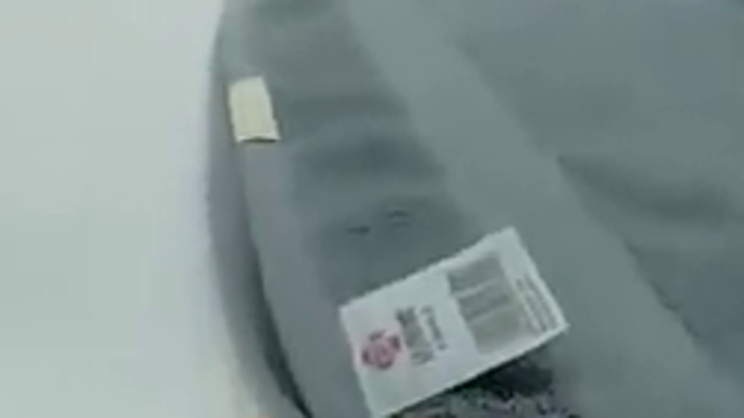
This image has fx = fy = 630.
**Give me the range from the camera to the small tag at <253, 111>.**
Approx. 24.0 centimetres.

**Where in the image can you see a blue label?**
I don't see a blue label.

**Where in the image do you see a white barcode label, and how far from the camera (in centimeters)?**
<452, 321>, 14.5 centimetres

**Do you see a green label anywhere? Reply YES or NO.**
NO.

